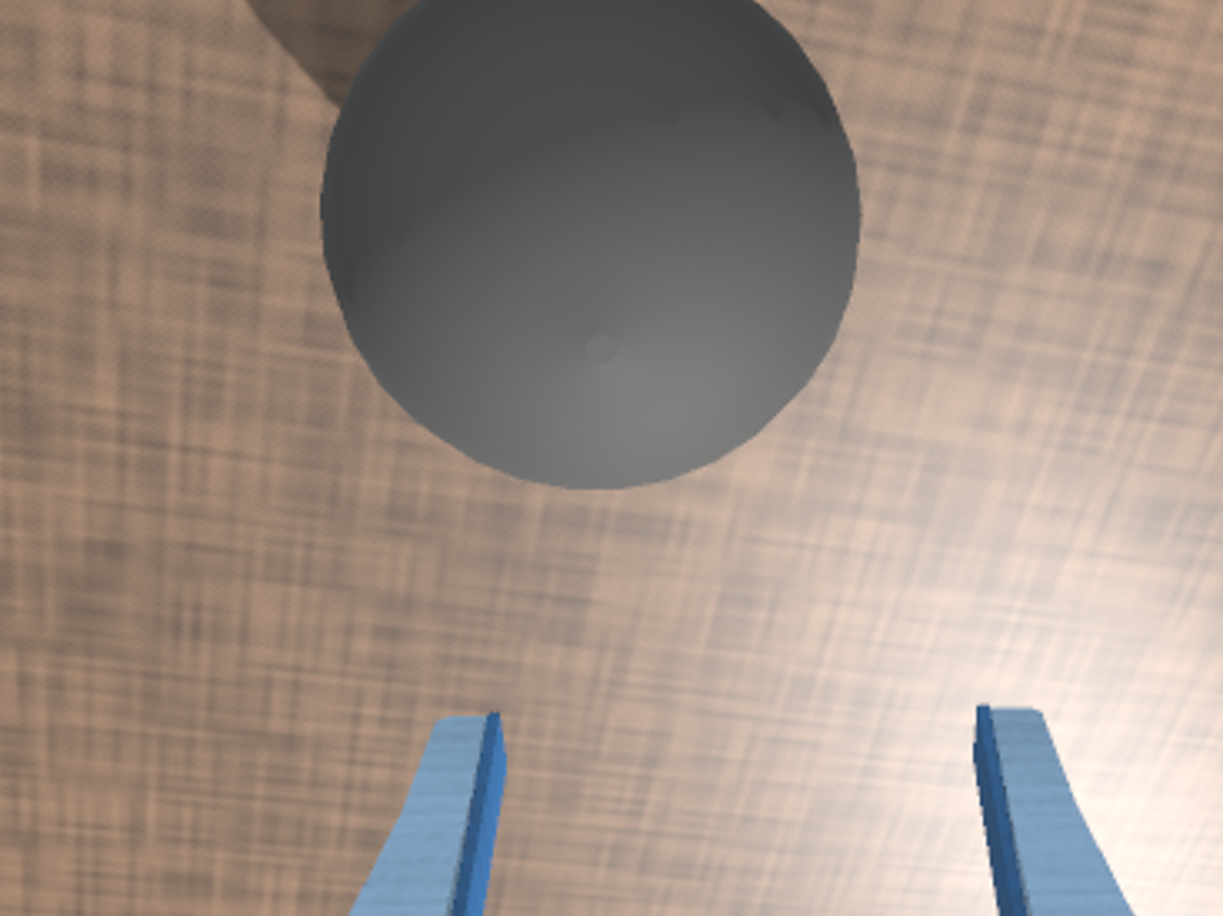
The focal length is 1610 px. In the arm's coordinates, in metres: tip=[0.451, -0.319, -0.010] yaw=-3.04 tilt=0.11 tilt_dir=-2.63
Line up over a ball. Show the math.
Ball: pixel (591, 214)
Spot straight below the gripper: (682, 347)
Error right in the picture ≈ -0.010 m
Error up in the picture ≈ 0.015 m
Picture right, in the arm's axes = (cos(yaw), sin(yaw)) = (cos(-3.04), sin(-3.04)) = (-0.995, -0.101)
Picture up, in the arm's axes = (-sin(yaw), cos(yaw)) = (0.101, -0.995)
Move = error right · picture right + error up · picture up = -0.010 · (-0.995, -0.101) + 0.015 · (0.101, -0.995) = (0.011, -0.014) m
New position = tip + move = (0.451, -0.319) + (0.011, -0.014) = (0.462, -0.333) m
Length of the move = √(0.011² + (-0.014)²) = 0.018 m
Lined up already (within 0.02 m)? 0.018 < 0.02, so yes
